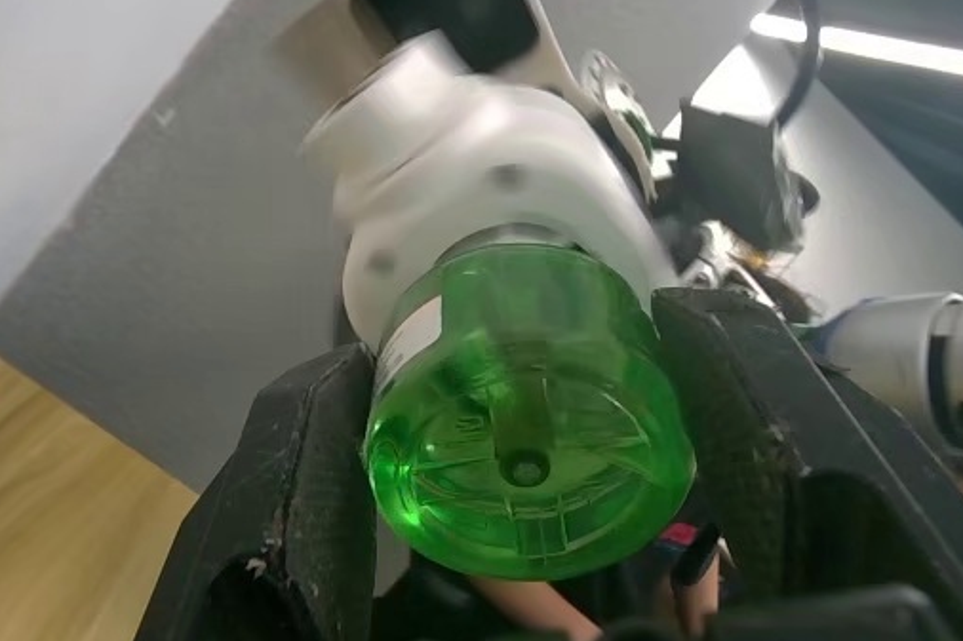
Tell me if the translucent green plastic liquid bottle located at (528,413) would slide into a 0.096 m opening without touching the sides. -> yep
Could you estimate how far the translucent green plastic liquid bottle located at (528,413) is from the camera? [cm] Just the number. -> 9.6
